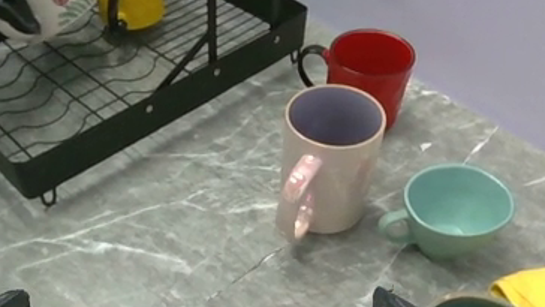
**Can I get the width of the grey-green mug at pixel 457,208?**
85 mm

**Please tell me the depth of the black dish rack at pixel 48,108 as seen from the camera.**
692 mm

